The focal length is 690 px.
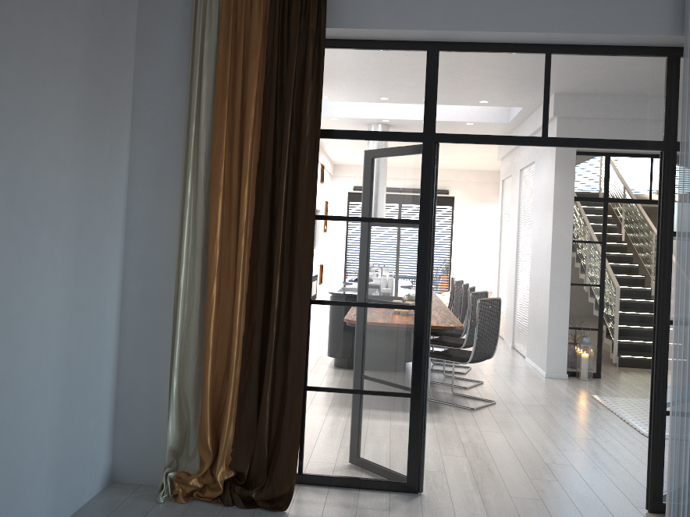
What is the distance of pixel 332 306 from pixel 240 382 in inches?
28.2

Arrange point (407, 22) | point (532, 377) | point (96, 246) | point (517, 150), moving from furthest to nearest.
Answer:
point (517, 150) > point (532, 377) > point (407, 22) > point (96, 246)

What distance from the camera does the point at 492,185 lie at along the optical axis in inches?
649

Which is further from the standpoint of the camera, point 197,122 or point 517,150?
point 517,150

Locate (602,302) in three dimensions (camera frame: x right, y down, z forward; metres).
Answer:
(3.07, 0.52, 8.35)

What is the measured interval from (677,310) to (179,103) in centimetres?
303

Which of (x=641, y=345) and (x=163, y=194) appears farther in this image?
(x=641, y=345)

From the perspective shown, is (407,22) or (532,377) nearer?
(407,22)

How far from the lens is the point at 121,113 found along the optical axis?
12.8ft

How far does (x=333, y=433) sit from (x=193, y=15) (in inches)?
103

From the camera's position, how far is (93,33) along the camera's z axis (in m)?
3.47

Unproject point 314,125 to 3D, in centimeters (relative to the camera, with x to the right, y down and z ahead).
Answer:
(-17, -74, 383)

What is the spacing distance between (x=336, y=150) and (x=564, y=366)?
5181 mm

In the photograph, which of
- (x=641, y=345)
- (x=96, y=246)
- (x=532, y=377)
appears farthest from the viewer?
(x=641, y=345)

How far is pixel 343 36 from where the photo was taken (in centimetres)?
409

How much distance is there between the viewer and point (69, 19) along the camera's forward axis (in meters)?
3.21

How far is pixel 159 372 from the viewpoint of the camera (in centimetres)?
406

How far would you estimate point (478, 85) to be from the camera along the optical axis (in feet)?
13.5

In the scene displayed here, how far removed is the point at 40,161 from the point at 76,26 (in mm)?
733

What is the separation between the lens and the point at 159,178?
13.2 ft

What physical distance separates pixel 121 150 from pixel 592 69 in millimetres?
2791

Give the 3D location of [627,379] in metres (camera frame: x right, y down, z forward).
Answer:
(3.37, 1.44, 8.42)

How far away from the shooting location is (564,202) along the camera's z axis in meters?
8.18
